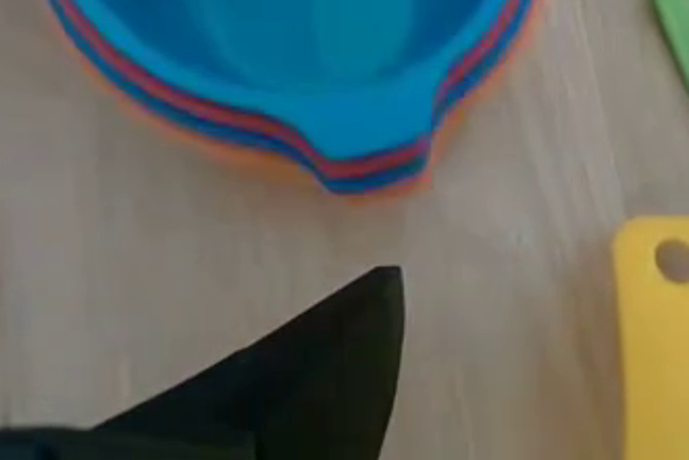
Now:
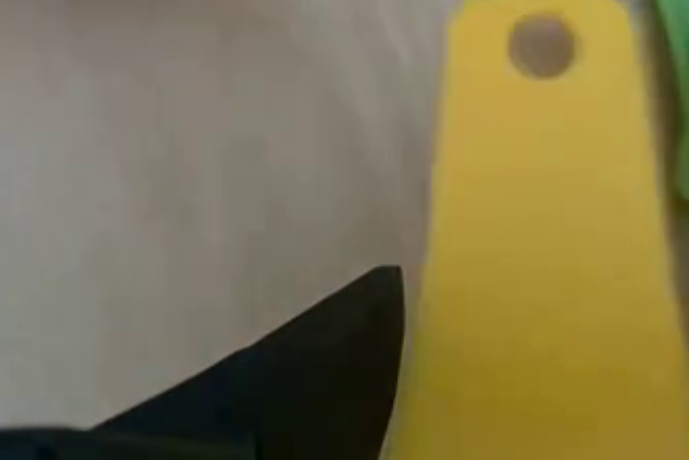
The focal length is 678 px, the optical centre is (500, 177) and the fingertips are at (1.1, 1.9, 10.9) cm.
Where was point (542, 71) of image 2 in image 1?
[679, 279]
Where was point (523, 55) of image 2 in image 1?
[665, 266]
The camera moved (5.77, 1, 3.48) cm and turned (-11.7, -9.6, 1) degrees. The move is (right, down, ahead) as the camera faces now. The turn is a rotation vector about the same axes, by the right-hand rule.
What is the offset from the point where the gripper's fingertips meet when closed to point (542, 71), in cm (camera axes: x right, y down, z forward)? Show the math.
Same point in image 1: (679, 279)
Lens distortion: small
Without the rotation = (679, 279) rotated by (11.7, 9.6, -1) degrees = (806, 137)
Shift in x = 806 - 542 = 264 px
Pixels from centre = 806 - 500 = 306 px
Depth = (focal length * move right - pixels from centre * move ahead) / shift = (678 * 5.77 - 306 * 3.48) / 264 = (3912.06 - 1064.88) / 264 = 2847.18 / 264 = 10.8 cm
Right of the camera = (x - centre x) * depth / focal length = (542 - 500) * 10.8 / 678 = 0.7 cm
Down from the camera = (y - centre y) * depth / focal length = (71 - 177) * 10.8 / 678 = -1.7 cm
Offset = (right, down, depth) - fingertips = (0.7, -1.7, 10.8) - (1.1, 1.9, 10.9) = (-0.4, -3.6, -0.1) cm
Would the fingertips close on that exact spot? no
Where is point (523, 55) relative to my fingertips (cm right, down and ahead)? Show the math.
Same point in image 1: (665, 266)
Lens distortion: small
Without the rotation = (665, 266) rotated by (11.7, 9.6, -1) degrees = (791, 124)
Shift in x = 791 - 523 = 268 px
Pixels from centre = 791 - 500 = 291 px
Depth = (focal length * move right - pixels from centre * move ahead) / shift = (678 * 5.77 - 291 * 3.48) / 268 = (3912.06 - 1012.68) / 268 = 2899.38 / 268 = 10.8 cm
Right of the camera = (x - centre x) * depth / focal length = (523 - 500) * 10.8 / 678 = 0.4 cm
Down from the camera = (y - centre y) * depth / focal length = (55 - 177) * 10.8 / 678 = -1.9 cm
Offset = (right, down, depth) - fingertips = (0.4, -1.9, 10.8) - (1.1, 1.9, 10.9) = (-0.7, -3.8, -0.1) cm
Would the fingertips close on that exact spot? no
